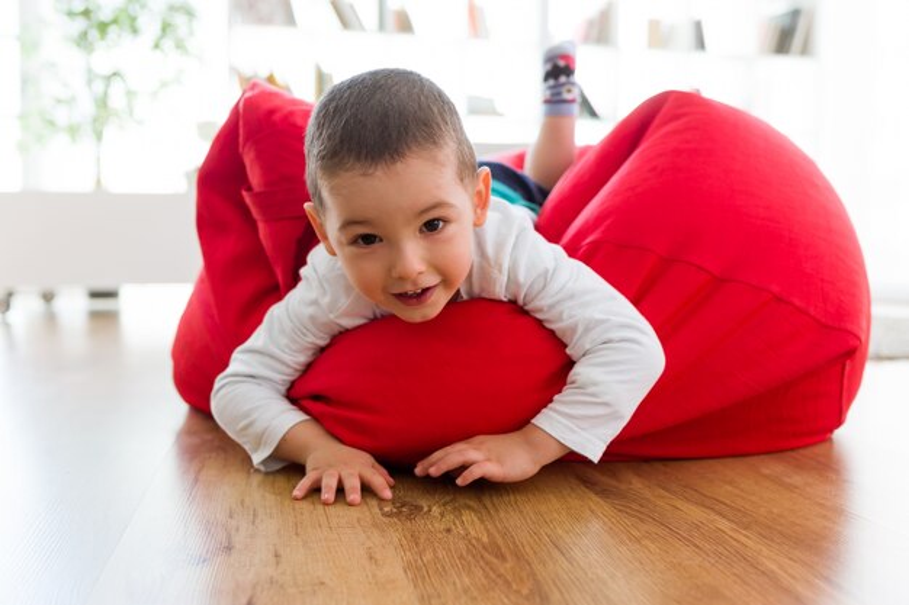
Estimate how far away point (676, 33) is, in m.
4.473
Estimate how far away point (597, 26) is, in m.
4.391
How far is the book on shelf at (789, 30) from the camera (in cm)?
450.8
